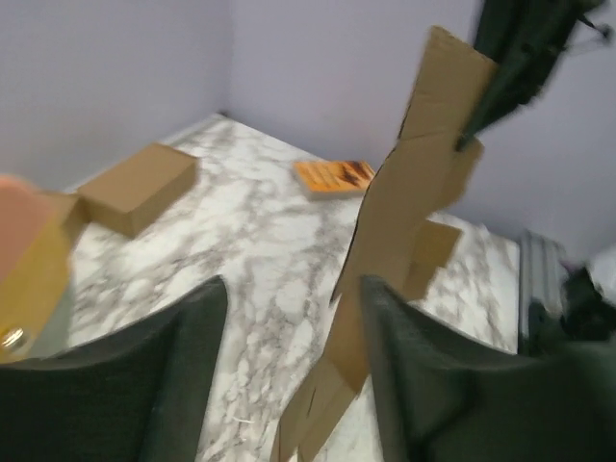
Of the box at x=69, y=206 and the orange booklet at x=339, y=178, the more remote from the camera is the orange booklet.
